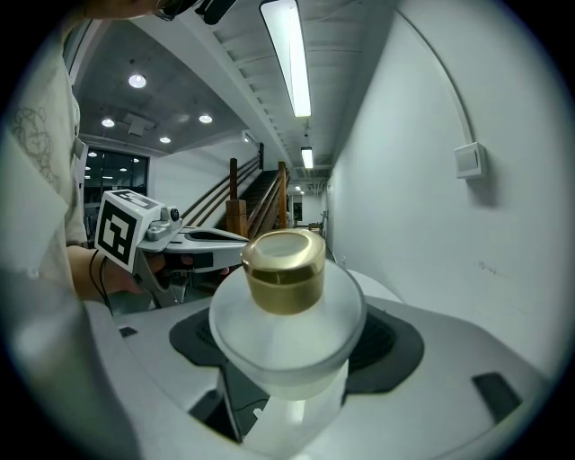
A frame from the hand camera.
In this image, which is closer: the surface at <340, 150> or the surface at <297, 187>? -> surface at <340, 150>
Say the depth of the surface at <237, 157>. Answer in m. Number only. -> 3.75
Kindly provide the distance between the surface at <297, 187> and the surface at <340, 150>. Answer in m. Number only. -> 2.52
Please tell me the depth of the surface at <316, 186> as seen from the camera. Answer in m. Number only. -> 4.62
